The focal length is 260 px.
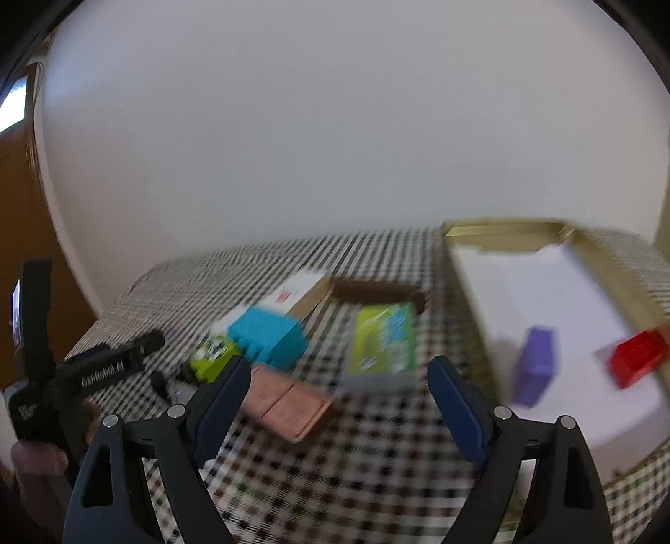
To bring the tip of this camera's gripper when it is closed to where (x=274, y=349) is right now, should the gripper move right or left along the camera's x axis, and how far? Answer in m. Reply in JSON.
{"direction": "left", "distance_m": 0.045}

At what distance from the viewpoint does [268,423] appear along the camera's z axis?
130mm

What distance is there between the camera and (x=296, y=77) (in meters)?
0.265

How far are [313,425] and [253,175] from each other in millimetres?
378

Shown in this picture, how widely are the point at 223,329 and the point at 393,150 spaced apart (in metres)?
0.290

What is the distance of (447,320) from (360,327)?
7.9 cm

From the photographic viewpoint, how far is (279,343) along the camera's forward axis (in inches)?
6.87

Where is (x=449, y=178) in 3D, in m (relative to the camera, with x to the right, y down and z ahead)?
(0.146, -0.138, 0.301)

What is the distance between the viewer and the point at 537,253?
0.731 ft

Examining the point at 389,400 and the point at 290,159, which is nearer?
the point at 389,400

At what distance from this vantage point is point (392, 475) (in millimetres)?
109

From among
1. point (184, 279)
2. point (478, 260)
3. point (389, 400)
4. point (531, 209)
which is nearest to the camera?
point (389, 400)

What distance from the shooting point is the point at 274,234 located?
43.3cm

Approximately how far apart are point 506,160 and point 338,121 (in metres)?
0.228

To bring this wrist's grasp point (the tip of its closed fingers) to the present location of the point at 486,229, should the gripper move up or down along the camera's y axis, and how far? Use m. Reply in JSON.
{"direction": "up", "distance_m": 0.091}

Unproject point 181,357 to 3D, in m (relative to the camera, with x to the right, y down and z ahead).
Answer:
(-0.164, 0.078, 0.227)

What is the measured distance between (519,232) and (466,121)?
15.2cm

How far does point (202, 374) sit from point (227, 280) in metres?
0.214

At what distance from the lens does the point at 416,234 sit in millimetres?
342

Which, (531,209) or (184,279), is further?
(184,279)

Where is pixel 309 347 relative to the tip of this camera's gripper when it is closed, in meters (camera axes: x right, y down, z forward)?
(-0.025, 0.016, 0.077)

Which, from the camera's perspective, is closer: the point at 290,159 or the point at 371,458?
the point at 371,458

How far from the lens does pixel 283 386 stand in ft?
0.499

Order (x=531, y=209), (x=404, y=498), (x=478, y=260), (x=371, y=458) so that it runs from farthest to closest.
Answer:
(x=531, y=209), (x=478, y=260), (x=371, y=458), (x=404, y=498)

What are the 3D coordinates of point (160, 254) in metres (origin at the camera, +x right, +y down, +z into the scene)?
(-0.467, -0.075, 0.560)

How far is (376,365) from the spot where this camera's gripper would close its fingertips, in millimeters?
29

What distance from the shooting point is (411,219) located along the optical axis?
1.159ft
